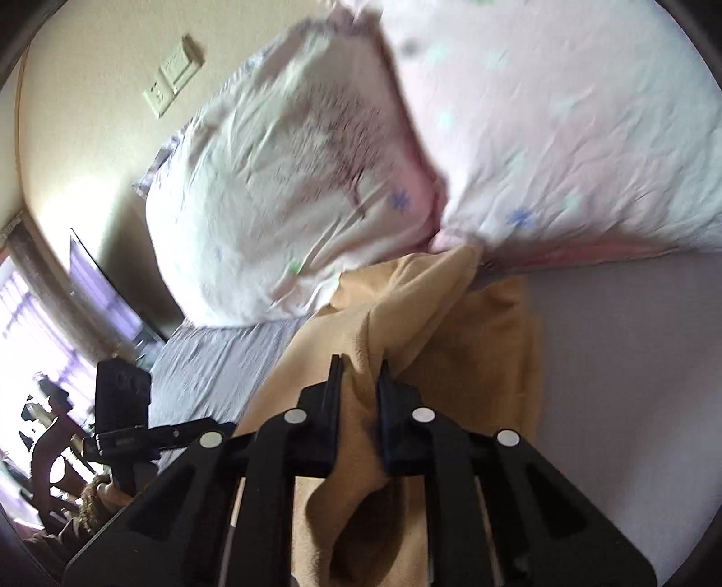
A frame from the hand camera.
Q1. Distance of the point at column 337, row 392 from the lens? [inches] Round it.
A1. 3 inches.

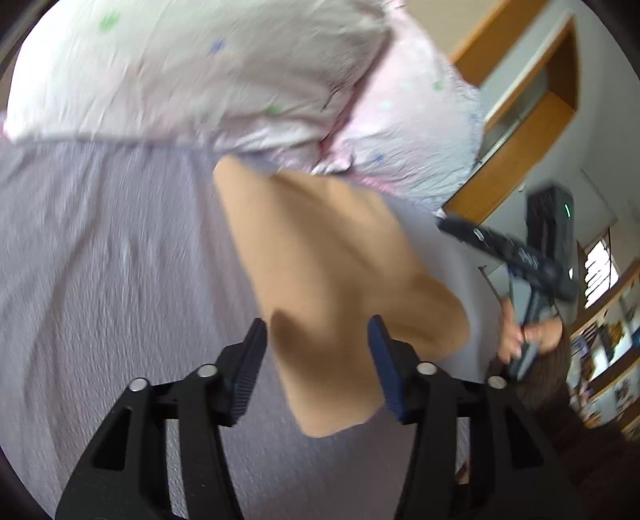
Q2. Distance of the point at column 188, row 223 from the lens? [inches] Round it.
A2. 8 inches.

